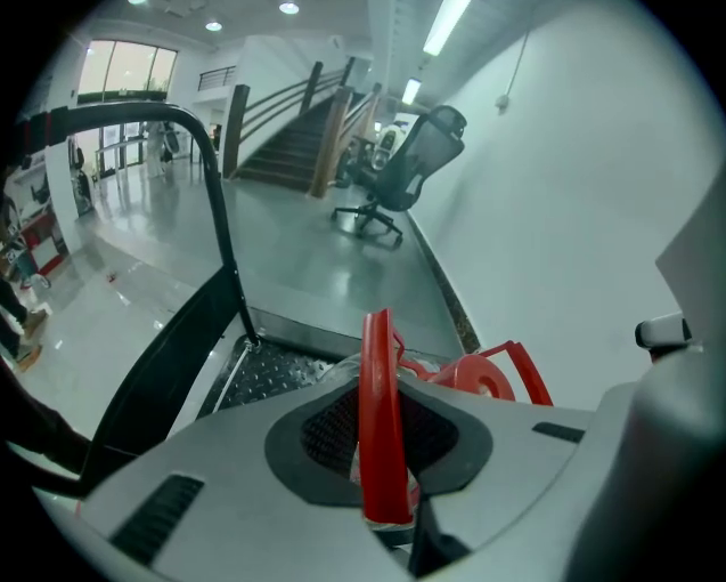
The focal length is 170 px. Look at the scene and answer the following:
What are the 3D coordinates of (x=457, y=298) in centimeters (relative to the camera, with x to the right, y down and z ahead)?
(47.9, 3.6, 80.7)

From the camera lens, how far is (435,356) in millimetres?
589

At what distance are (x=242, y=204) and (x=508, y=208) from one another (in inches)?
70.64

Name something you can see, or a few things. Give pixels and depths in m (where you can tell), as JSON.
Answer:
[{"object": "red carry handle", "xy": [381, 420]}, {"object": "office chair", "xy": [398, 171], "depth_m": 0.958}, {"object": "red cap", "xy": [482, 376]}]

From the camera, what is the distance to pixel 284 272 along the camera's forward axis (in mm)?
779

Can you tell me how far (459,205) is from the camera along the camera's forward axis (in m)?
0.97

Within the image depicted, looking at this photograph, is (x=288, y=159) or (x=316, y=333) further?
(x=288, y=159)

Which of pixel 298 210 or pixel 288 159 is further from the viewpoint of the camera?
pixel 288 159

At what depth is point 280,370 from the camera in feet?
1.67

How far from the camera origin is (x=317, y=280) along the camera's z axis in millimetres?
803

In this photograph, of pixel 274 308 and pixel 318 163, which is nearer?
pixel 274 308

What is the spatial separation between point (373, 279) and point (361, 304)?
0.21 m

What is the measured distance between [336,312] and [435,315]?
485mm

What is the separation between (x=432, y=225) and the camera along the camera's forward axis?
4.285ft

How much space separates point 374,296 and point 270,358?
0.51 meters

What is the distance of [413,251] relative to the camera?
51.13 inches

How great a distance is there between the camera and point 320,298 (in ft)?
2.21

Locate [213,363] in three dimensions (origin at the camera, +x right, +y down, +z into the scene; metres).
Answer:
(-0.504, 0.240, 0.452)
